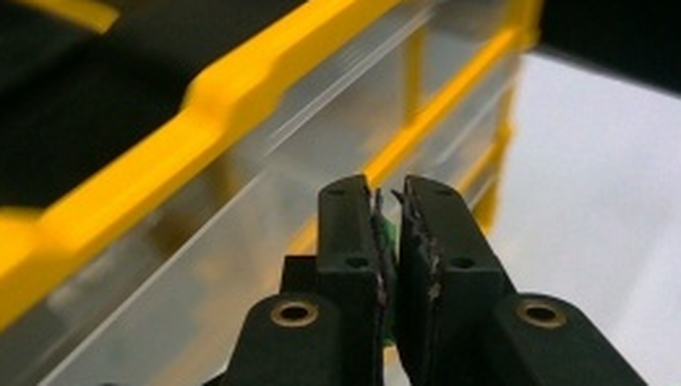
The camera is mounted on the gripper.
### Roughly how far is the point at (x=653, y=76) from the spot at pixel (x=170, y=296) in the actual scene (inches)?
I'd say 46 inches.

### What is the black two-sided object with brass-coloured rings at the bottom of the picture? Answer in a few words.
a robot gripper

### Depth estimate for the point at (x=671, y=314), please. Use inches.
About 18 inches from the camera.

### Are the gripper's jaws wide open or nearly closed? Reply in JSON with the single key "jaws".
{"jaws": "nearly closed"}

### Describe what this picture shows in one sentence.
A black gripper with its two jaws close together is in front of a clear plastic structure with a yellow frame, with a white surface to the right.

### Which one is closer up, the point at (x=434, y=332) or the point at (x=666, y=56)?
Looks like the point at (x=434, y=332).

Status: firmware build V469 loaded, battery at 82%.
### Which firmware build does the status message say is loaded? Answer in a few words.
V469

